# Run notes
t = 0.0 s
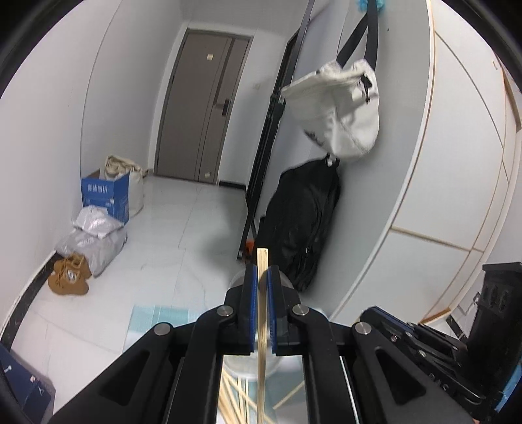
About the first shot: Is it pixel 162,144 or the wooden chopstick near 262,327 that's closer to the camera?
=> The wooden chopstick near 262,327.
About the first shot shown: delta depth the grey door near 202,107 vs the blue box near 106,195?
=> About 1.064m.
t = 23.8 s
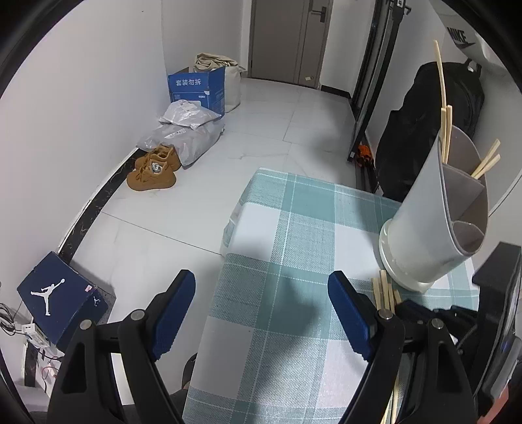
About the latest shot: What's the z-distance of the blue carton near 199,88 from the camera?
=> About 0.905m.
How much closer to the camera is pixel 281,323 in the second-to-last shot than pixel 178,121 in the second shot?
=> 0.843m.
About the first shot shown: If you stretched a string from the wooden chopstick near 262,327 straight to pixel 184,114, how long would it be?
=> About 2.507m.
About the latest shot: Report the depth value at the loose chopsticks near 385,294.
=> About 0.188m.
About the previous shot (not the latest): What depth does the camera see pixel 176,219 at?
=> About 1.490m.
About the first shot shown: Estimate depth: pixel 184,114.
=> About 2.014m.
